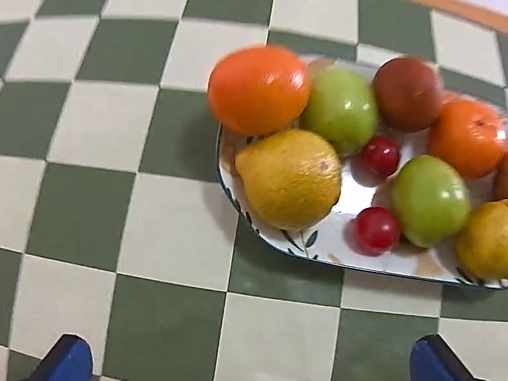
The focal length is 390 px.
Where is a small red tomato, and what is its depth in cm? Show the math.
Location: (376, 229)
Endpoints: (369, 208), (384, 251)
Size in pixels = √((384 − 369)² + (251 − 208)²) = 46 px
Actual size ≈ 3.1 cm
Distance = focal length × actual size / size in pixels = 390 × 3.1 / 46 = 26.3 cm
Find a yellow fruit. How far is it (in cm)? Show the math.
Location: (290, 173)
Endpoints: (247, 200), (338, 159)
Size in pixels = √((338 − 247)² + (200 − 159)²) = 100 px
Actual size ≈ 6.0 cm
Distance = focal length × actual size / size in pixels = 390 × 6.0 / 100 = 23.4 cm
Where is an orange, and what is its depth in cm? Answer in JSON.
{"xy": [258, 89], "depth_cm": 22.1}
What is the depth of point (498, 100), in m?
0.32
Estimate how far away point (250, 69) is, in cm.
22.1
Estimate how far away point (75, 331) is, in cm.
26.0
